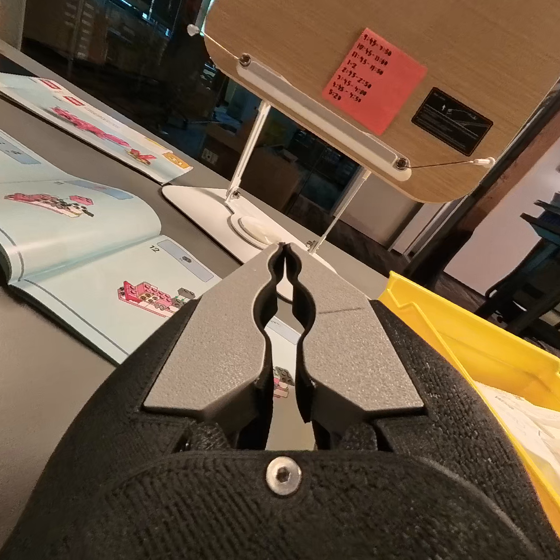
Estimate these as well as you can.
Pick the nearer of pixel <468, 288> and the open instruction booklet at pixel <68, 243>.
open instruction booklet at pixel <68, 243>

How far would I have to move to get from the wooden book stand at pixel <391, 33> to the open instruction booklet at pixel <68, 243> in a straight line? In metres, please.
0.349

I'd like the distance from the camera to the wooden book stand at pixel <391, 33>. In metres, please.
0.287

